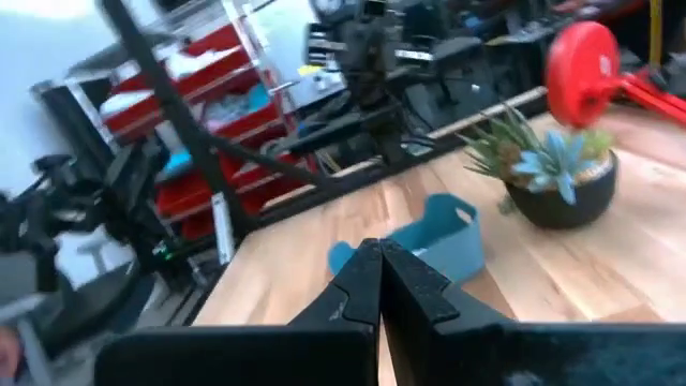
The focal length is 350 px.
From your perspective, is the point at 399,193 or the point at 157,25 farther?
the point at 157,25

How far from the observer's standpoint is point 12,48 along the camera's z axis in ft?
6.96

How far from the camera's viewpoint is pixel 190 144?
27.34 inches

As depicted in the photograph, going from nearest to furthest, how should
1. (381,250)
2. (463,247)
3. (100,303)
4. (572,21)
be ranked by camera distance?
1. (381,250)
2. (463,247)
3. (100,303)
4. (572,21)

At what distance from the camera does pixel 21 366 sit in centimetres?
133.0

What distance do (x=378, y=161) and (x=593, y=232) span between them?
0.48m

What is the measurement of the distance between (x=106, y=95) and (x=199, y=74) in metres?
0.69

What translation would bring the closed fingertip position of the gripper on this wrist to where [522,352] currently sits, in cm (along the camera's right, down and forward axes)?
(0.7, -0.3, -7.4)

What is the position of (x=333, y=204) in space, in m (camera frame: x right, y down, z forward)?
(-0.029, 0.020, 0.712)

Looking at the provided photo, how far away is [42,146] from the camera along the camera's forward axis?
2.19 m

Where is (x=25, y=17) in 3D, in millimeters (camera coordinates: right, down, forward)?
(-1995, -1092, 2140)

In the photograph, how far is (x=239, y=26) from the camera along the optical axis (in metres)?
2.49

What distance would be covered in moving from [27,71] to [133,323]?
1713 mm

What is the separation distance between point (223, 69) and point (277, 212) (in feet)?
6.67

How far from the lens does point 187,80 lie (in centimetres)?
244.1

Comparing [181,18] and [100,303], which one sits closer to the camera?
[100,303]

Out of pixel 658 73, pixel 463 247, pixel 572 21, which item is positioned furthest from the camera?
pixel 572 21

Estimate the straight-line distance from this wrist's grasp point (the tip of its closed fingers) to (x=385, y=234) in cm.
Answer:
40.2

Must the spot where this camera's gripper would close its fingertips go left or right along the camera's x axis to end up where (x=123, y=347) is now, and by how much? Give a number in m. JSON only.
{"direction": "left", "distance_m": 0.033}

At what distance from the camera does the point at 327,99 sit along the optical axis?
328.3cm

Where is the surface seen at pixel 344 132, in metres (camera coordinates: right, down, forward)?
(-0.012, -0.219, 1.231)

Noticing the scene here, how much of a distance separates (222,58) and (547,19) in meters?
2.27

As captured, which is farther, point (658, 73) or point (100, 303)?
point (100, 303)

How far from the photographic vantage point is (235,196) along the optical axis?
74.5 cm

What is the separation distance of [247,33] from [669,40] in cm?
308.5

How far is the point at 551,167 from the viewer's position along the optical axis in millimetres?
300

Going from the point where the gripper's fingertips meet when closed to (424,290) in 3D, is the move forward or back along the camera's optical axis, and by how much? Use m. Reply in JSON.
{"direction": "back", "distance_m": 0.038}
